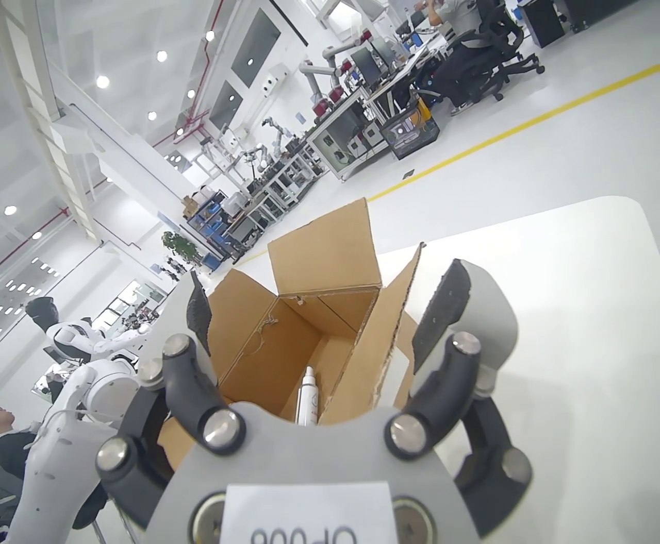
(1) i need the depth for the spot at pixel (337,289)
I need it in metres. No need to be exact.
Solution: 0.39 metres
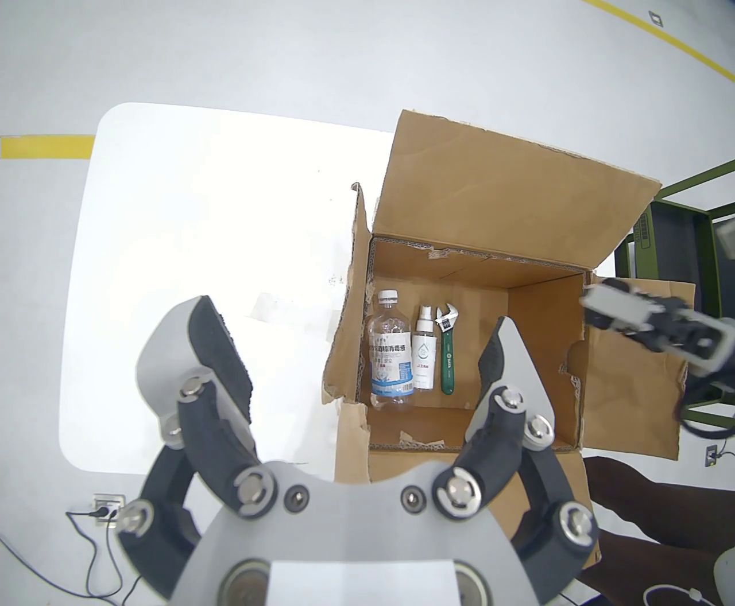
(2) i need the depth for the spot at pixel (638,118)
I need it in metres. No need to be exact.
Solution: 1.44 metres
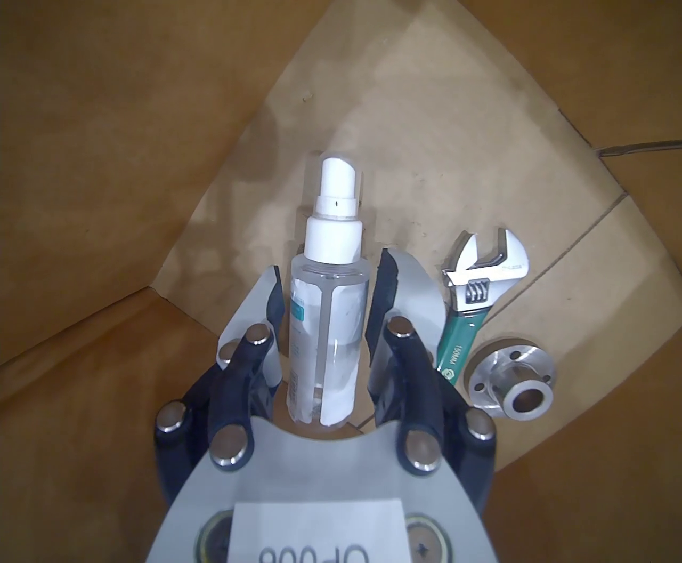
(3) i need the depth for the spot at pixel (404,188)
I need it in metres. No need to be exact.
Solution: 0.13 metres
